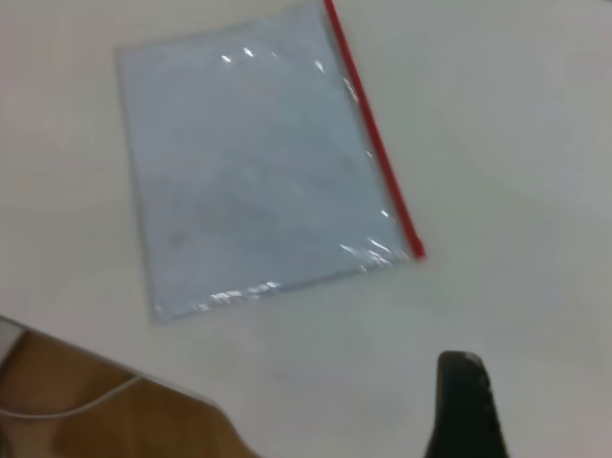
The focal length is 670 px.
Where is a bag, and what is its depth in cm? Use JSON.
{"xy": [255, 155], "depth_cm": 64.9}
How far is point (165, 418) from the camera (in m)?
1.31
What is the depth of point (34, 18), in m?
0.74
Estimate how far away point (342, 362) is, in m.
0.54
